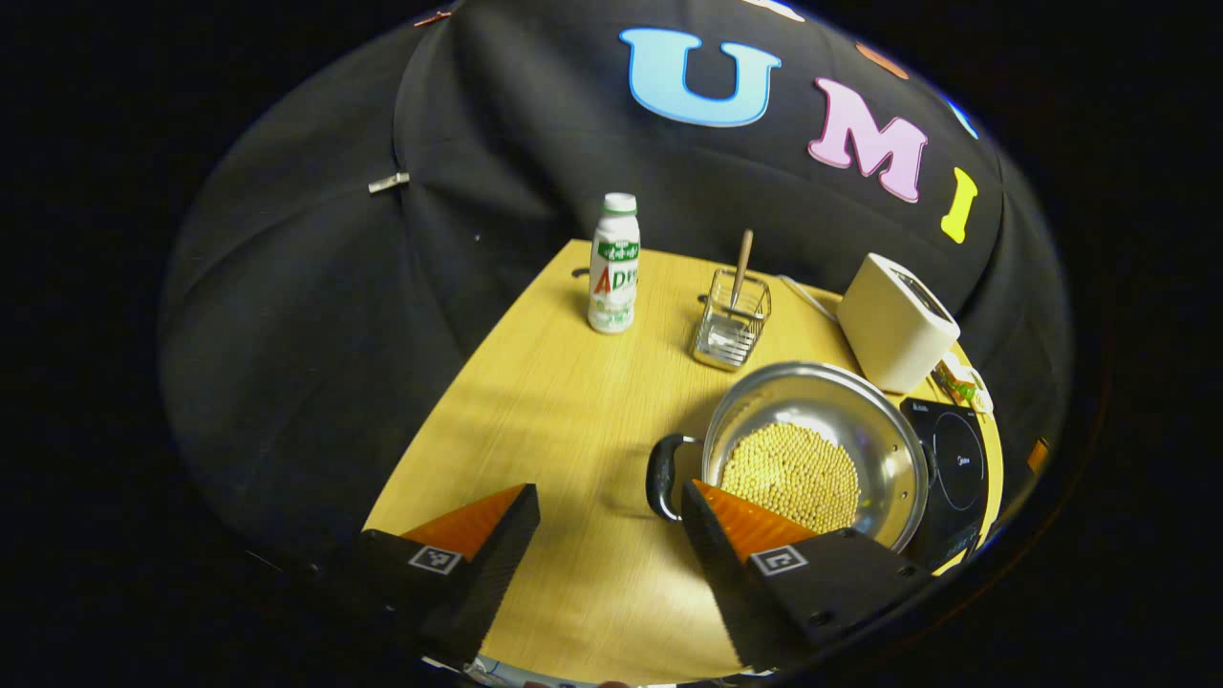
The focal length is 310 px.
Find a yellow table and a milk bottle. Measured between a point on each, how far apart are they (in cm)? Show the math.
Yellow table: pixel (535, 401), depth ≈ 32.2 cm
Milk bottle: pixel (612, 265), depth ≈ 33.5 cm
Difference in the image plane ≈ 19.0 cm
Depth difference = 33.5 - 32.2 = 1.3 cm
Distance = sqrt(difference in the image plane^2 + depth difference^2) = sqrt(19.0^2 + 1.3^2) = 19.0 cm
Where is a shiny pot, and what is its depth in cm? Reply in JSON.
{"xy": [812, 450], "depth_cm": 28.1}
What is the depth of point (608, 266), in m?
0.34
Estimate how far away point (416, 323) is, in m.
0.58
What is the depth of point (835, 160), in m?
0.42
